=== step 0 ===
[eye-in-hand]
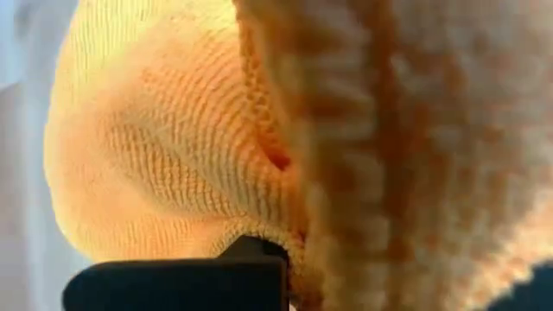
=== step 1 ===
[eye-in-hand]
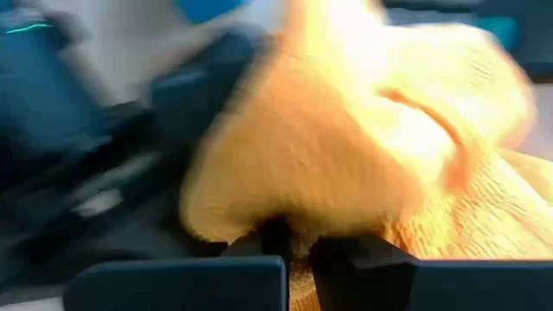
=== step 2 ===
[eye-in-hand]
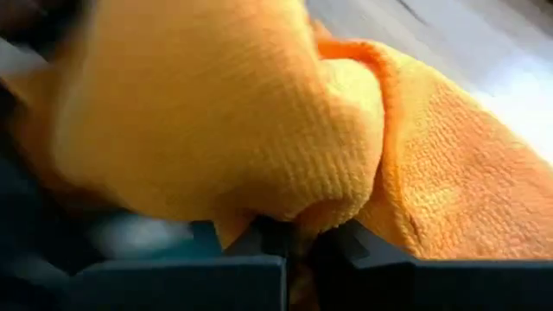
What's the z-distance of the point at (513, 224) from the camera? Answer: 10.3 centimeters.
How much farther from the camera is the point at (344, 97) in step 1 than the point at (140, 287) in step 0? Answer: 3.8 centimeters.
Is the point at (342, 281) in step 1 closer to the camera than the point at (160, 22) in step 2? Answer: Yes.
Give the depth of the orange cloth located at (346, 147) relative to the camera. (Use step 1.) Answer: 7.4 centimeters.
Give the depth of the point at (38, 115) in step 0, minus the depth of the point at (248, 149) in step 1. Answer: 9.9 centimeters.
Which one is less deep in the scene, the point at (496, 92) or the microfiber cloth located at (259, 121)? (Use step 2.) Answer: The microfiber cloth located at (259, 121).
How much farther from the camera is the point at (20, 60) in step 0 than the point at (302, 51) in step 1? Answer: 11.0 centimeters.
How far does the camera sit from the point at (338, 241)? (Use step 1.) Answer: 6.8 centimeters.
